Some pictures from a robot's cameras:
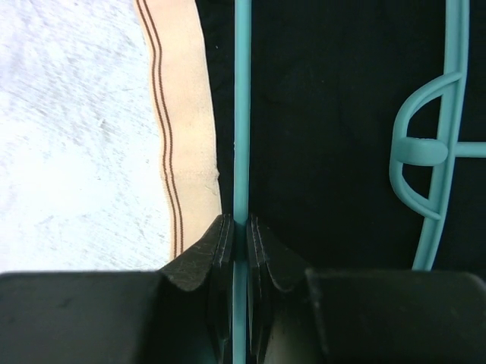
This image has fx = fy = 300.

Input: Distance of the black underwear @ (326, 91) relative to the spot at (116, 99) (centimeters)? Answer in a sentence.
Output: My estimate is 12.1 centimeters.
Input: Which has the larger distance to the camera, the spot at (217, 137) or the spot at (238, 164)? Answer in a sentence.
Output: The spot at (217, 137) is farther.
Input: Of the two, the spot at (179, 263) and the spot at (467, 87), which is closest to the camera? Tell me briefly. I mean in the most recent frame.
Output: the spot at (179, 263)
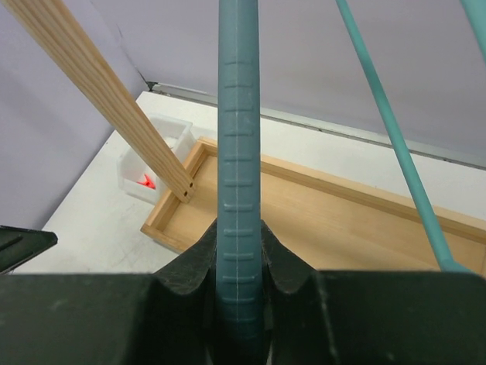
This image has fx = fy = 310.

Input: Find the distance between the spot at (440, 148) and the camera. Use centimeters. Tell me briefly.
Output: 58.5 centimeters.
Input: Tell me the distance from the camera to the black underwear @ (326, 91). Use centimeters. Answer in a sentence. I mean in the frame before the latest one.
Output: That's 14.2 centimeters.
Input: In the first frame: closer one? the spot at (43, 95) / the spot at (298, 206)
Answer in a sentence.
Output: I'd say the spot at (298, 206).
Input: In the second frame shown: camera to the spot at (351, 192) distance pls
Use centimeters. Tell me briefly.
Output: Roughly 54.0 centimeters.
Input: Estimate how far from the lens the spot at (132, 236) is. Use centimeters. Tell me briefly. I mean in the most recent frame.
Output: Maybe 64.4 centimeters.
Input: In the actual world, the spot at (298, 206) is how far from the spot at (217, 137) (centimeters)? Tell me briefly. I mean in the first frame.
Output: About 5.8 centimeters.
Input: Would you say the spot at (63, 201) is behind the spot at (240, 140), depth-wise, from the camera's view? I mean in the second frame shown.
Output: yes
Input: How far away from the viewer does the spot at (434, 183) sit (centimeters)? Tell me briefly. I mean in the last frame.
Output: Approximately 55.2 centimeters.
